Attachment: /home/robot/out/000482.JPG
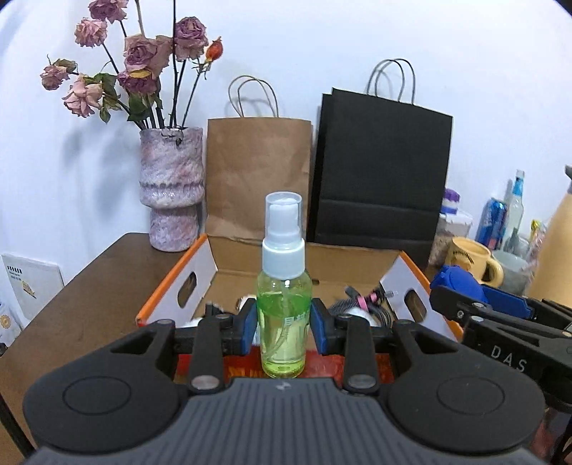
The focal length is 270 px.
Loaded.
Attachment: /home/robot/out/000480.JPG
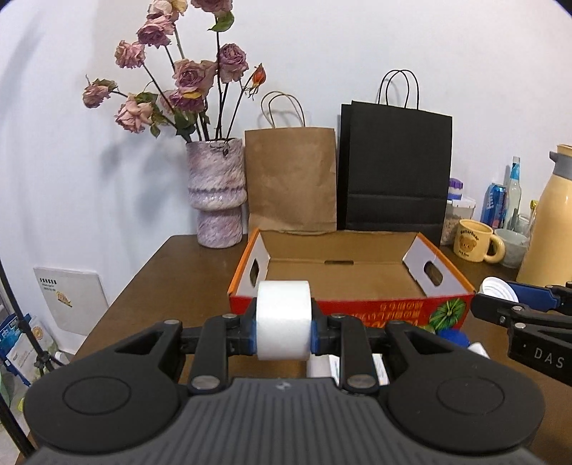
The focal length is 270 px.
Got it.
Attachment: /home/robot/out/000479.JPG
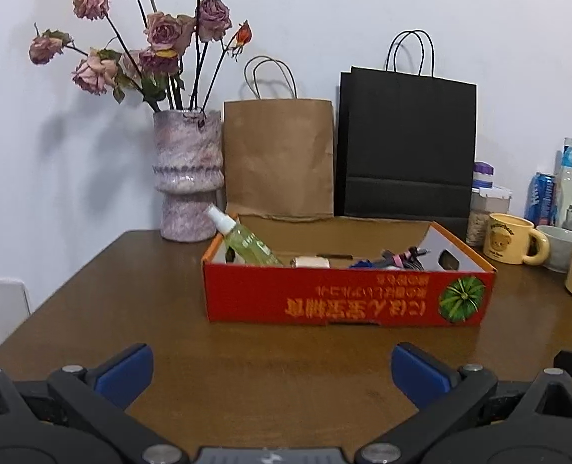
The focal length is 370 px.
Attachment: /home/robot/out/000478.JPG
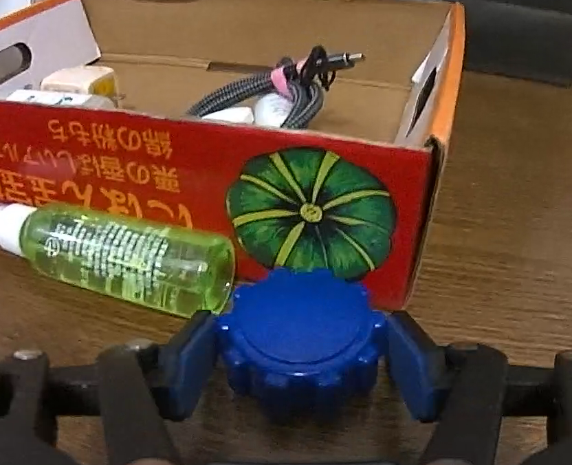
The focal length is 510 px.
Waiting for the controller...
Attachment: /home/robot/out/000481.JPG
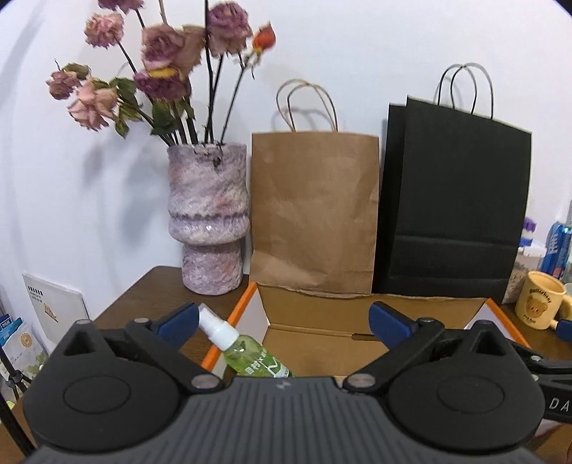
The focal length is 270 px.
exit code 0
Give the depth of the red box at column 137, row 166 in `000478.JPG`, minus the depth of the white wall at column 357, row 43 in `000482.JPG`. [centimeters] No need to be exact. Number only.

-26

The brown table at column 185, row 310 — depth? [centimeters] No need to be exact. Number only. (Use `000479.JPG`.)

42

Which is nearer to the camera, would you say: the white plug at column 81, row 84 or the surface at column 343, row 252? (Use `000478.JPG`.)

surface at column 343, row 252

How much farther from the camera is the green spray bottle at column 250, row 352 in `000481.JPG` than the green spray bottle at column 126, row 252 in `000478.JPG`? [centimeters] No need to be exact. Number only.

3

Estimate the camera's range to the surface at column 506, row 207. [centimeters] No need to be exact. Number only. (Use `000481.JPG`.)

32

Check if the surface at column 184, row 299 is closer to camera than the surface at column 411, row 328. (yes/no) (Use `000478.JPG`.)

no

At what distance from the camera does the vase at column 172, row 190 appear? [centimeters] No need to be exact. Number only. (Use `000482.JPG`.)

45

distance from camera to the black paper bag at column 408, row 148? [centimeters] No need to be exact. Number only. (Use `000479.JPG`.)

64

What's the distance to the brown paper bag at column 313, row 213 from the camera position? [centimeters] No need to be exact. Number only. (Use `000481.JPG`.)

41

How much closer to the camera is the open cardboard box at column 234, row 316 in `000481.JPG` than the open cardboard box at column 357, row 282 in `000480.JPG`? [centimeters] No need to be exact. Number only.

20

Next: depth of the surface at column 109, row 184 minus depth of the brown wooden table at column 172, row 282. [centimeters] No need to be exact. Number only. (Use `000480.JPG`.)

19

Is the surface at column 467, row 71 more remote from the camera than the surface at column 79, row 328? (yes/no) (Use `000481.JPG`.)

yes

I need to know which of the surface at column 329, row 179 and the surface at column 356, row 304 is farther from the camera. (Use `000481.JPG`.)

surface at column 329, row 179

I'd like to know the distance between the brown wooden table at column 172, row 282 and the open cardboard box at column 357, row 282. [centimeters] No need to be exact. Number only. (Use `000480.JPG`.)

34

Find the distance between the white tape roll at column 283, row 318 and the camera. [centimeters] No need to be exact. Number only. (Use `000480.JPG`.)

11

